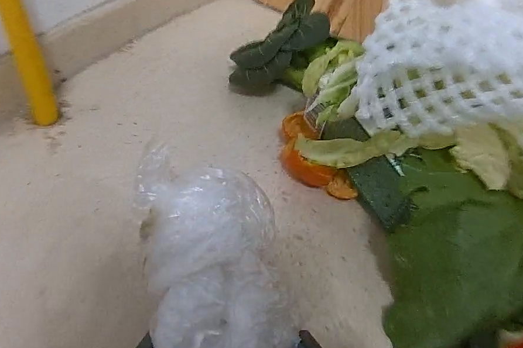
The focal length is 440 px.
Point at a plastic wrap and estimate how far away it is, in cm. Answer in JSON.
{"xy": [224, 337], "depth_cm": 13.0}
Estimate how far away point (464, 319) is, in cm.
17.6
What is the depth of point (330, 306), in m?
0.20
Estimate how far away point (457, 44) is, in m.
0.14
